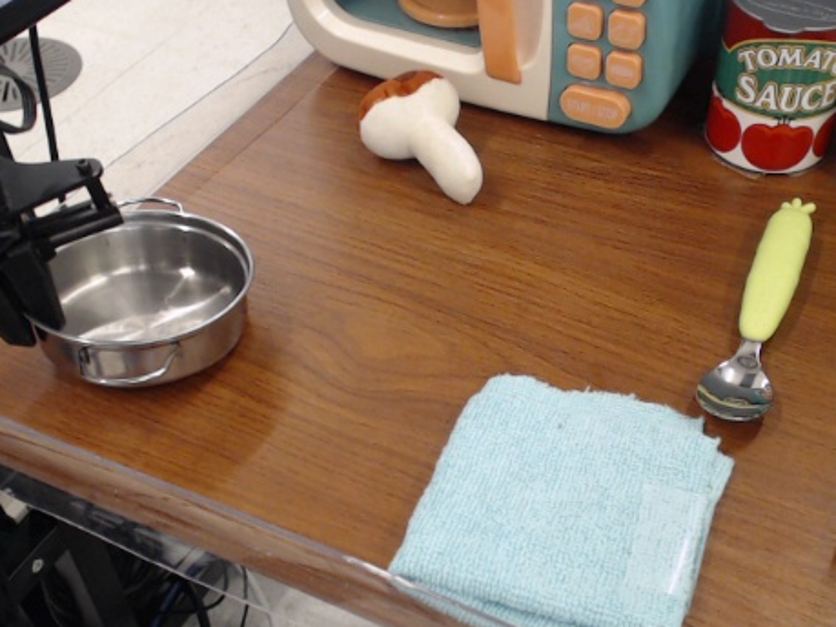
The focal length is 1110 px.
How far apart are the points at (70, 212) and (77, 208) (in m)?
0.003
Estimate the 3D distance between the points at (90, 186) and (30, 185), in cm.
2.2
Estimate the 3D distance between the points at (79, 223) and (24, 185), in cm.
2.5
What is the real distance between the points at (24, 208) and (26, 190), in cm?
0.9
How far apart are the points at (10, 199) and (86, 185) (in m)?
0.029
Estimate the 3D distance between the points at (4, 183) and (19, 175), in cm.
0.6
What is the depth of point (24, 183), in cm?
43.1
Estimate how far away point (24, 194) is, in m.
0.426
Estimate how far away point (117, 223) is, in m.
0.452
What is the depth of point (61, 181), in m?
0.430
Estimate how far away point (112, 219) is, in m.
0.450
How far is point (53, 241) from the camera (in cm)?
44.5
